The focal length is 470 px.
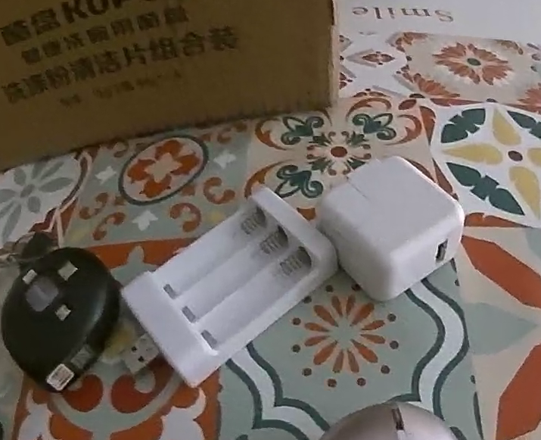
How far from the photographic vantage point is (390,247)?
154mm

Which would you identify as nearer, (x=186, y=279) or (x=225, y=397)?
(x=225, y=397)

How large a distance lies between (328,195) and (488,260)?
2.84 inches

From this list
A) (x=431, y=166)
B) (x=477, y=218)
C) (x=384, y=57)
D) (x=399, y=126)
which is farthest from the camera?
(x=384, y=57)

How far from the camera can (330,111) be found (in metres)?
0.26

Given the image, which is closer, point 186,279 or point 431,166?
point 186,279

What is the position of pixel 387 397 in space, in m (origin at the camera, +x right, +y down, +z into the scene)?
(0.039, 0.060, 0.147)

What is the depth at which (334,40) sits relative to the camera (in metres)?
0.22

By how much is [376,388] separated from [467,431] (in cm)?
3.5

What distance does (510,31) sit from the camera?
0.32 meters

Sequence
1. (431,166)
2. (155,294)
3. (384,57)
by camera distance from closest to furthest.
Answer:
(155,294) → (431,166) → (384,57)

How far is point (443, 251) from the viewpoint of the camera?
168 millimetres

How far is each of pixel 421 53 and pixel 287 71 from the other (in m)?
0.12

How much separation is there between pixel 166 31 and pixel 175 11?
0.01 metres

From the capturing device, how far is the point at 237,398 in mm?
155

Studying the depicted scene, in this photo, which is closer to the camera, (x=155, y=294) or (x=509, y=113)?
(x=155, y=294)

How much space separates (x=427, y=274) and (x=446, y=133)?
98 mm

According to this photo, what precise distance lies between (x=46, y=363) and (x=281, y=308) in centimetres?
9.2

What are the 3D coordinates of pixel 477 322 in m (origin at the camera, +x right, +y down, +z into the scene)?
(0.077, 0.037, 0.160)

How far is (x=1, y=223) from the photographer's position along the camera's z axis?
0.803ft

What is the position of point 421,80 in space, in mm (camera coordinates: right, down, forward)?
(88, -90, 271)

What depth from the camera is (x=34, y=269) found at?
181 mm

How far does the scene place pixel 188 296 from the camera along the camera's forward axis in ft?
0.58
